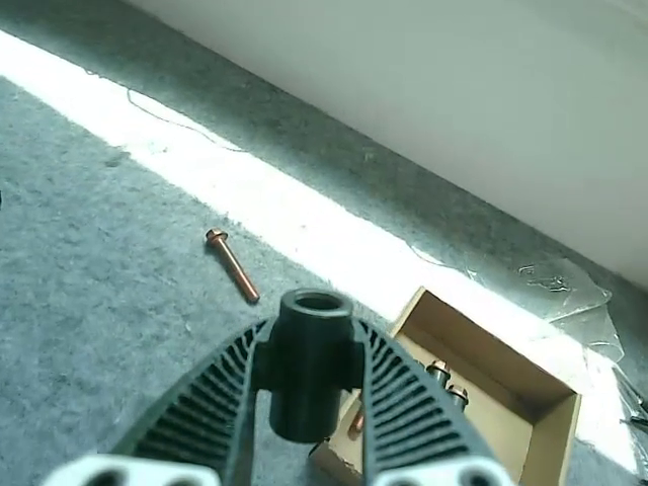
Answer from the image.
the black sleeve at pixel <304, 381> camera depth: 117 mm.
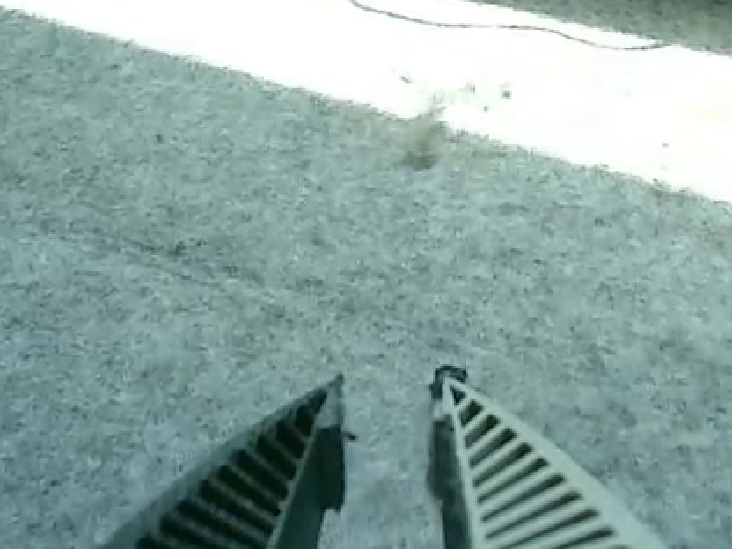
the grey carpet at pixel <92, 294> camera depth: 260 mm.
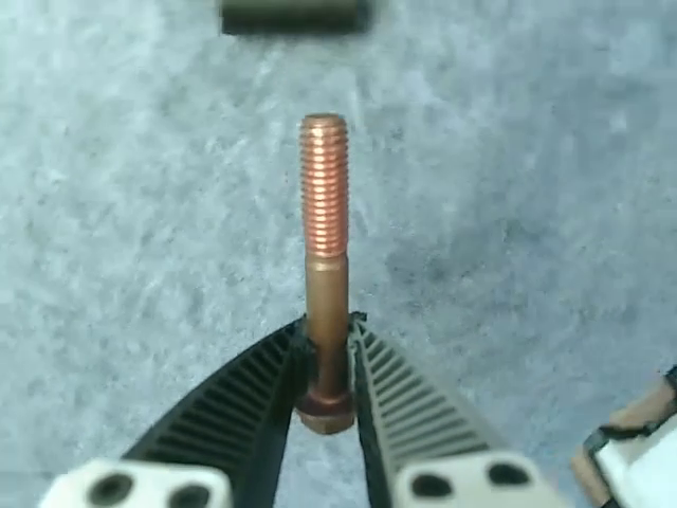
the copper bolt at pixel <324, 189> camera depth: 94 mm.
